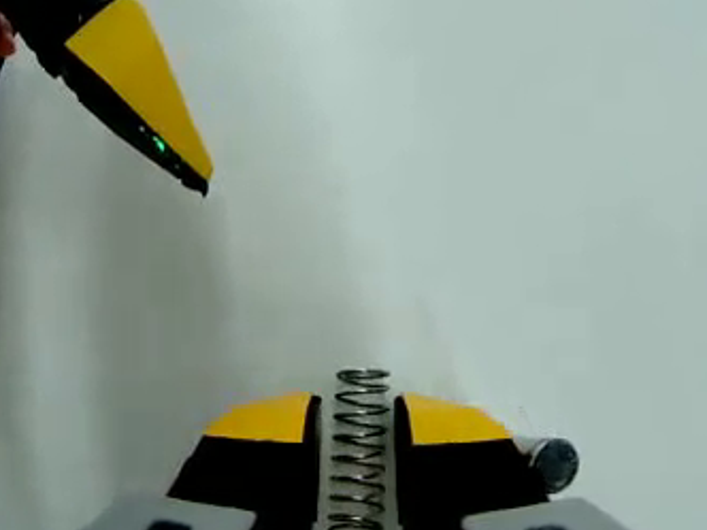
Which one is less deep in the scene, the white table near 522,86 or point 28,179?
point 28,179
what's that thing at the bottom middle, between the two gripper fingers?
a coiled metal spring
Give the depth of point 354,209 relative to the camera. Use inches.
approx. 5.9 inches
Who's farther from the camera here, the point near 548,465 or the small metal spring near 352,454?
the small metal spring
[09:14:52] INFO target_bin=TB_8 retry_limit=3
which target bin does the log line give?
the target bin is TB_8.
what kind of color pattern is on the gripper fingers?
yellow and black blocks
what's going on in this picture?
a gripper with yellow and black fingers is around a metal spring over a plain white surface, with another yellow and black tool at the top left and a small cylinder on the right.
